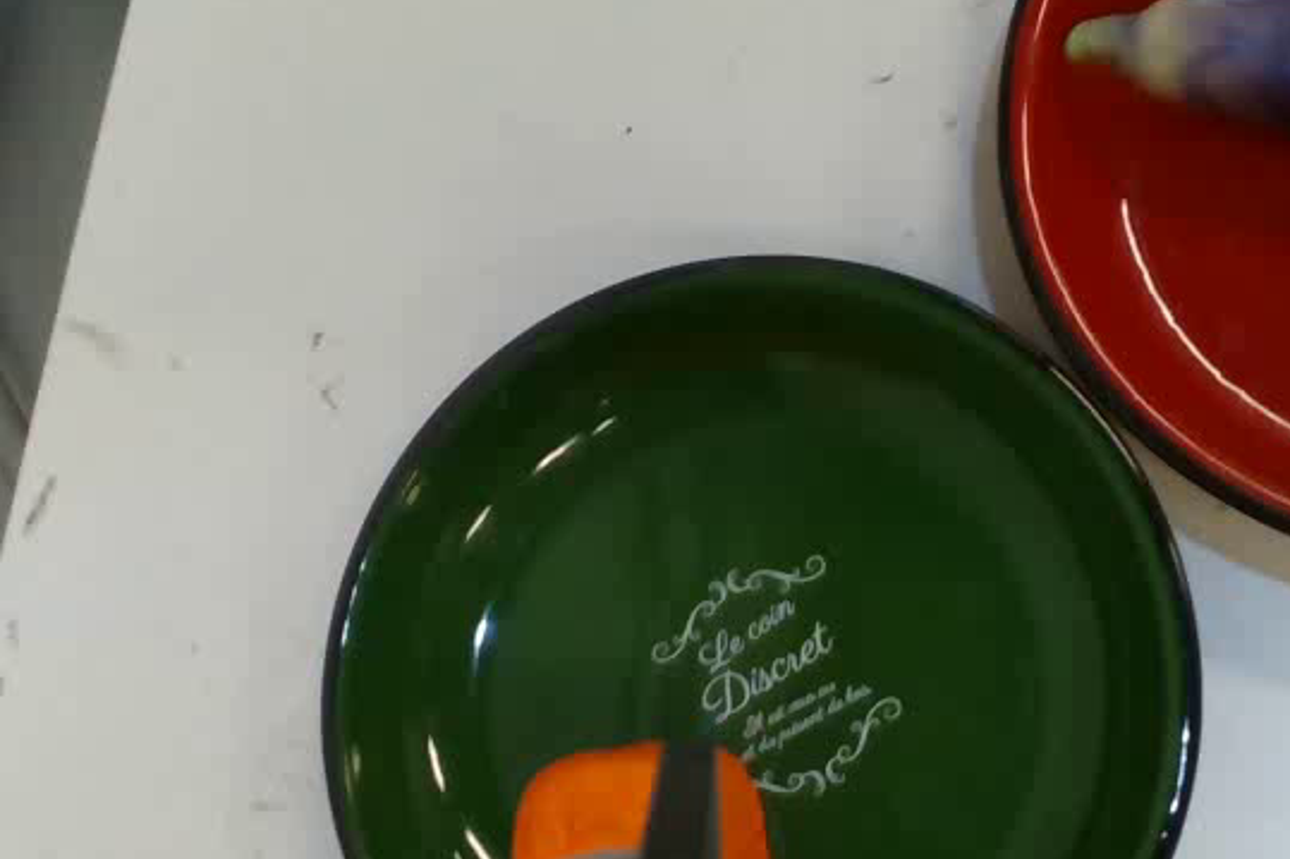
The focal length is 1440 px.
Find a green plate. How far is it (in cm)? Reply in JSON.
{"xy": [769, 506], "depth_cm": 40.2}
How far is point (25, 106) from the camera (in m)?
0.774
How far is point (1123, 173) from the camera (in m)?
0.391
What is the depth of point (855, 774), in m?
0.382
